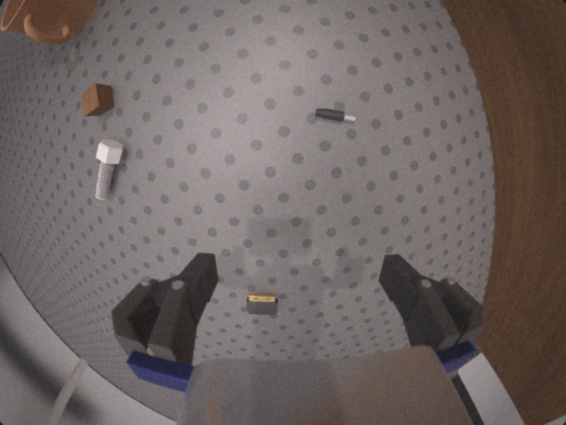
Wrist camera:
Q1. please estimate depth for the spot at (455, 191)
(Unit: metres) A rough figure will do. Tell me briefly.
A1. The camera sees the spot at (455, 191) at a depth of 0.19 metres.

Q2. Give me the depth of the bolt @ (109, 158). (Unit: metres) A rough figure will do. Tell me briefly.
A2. From the viewpoint of this photo, the bolt @ (109, 158) is 0.15 metres away.

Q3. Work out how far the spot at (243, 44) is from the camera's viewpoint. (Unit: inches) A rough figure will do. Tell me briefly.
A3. The spot at (243, 44) appears at a camera distance of 6 inches.

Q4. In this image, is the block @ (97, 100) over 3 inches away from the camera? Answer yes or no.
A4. Yes.

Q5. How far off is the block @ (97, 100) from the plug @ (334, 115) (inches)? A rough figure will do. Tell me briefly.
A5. Between the plug @ (334, 115) and the block @ (97, 100), the distance is 8 inches.

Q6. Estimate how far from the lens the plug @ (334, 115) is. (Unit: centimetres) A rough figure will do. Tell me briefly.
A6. The plug @ (334, 115) has a depth from the camera of 16 centimetres.

